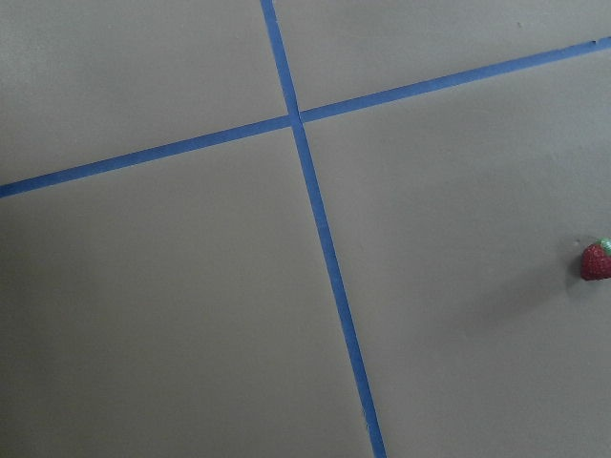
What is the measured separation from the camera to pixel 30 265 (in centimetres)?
36.7

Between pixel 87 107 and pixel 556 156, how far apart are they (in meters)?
0.398

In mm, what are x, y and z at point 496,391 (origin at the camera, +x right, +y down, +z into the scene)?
(160, 134, 371)

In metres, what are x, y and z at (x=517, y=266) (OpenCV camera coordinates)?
(0.178, 0.030, 0.373)

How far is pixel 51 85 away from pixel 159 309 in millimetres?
210

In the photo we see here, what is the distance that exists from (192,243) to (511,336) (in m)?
0.278

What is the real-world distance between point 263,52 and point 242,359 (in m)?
0.258

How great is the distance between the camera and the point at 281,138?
0.374 meters

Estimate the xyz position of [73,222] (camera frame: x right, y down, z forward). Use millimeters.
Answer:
(-194, -7, 369)

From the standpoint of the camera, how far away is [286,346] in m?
0.369

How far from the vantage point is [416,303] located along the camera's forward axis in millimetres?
372

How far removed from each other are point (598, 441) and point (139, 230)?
1.389 ft

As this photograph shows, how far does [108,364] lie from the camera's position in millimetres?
366

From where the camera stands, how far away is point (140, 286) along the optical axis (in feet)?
1.209

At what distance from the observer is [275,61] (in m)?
0.376

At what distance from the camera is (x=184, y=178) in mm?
372

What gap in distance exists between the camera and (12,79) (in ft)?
1.220

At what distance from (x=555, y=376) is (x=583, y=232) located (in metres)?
0.124
